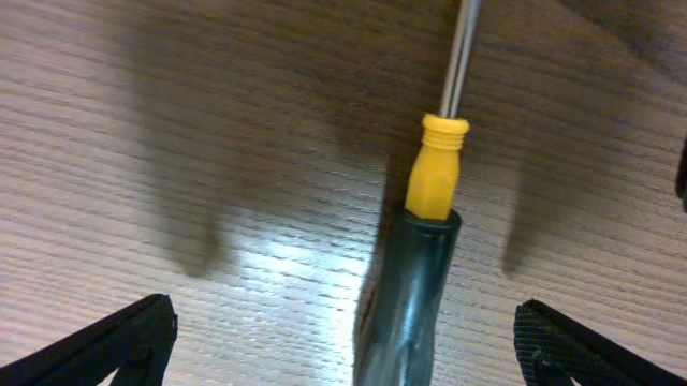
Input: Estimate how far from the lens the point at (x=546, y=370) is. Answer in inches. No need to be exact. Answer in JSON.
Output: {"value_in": 3}
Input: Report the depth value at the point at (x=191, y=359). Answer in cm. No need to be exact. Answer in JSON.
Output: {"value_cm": 12}
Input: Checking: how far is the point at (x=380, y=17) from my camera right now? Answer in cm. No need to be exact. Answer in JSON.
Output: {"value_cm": 8}
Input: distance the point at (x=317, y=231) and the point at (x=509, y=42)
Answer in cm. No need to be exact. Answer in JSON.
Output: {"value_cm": 7}
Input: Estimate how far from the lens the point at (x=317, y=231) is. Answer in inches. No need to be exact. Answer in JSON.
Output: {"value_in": 4}
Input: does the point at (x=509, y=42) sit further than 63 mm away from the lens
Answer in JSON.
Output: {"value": true}
